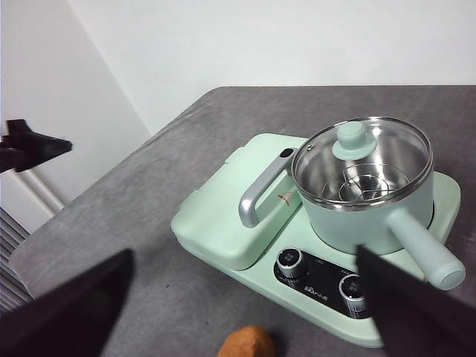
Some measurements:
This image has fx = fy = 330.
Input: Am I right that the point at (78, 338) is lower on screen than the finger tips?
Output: Yes.
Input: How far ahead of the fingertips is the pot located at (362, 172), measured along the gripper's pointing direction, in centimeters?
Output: 25.9 cm.
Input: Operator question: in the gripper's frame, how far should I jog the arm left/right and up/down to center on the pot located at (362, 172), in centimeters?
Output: Right: 13.6 cm; down: 6.3 cm.
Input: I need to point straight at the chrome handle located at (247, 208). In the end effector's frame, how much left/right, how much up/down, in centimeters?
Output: Right: 0.4 cm; down: 12.6 cm.
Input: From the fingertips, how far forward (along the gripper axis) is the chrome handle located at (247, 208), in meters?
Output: 0.292 m.
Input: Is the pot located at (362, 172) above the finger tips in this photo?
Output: Yes.
